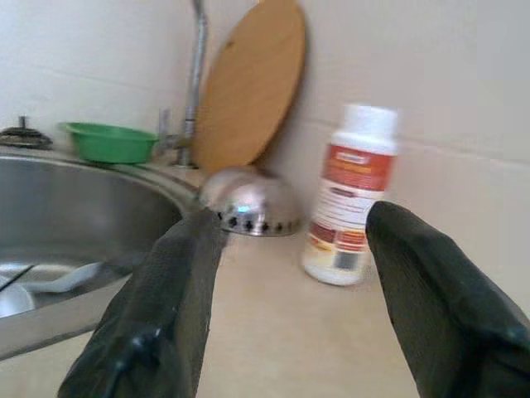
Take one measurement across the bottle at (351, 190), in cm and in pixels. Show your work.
Actual span ≈ 13.3 cm
Endpoints: (329, 284), (372, 106)
Span in pixels = √((372 - 329)² + (284 - 106)²) = 183 px
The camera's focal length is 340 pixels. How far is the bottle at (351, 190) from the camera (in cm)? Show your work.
Depth = focal length × actual span / span in pixels = 340 × 13.3 / 183 = 24.7 cm
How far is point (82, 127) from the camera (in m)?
0.545
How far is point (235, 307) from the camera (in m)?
0.212
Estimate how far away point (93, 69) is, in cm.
54.8
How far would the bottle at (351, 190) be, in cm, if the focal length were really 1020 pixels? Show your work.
Depth = focal length × actual span / span in pixels = 1020 × 13.3 / 183 = 74.1 cm
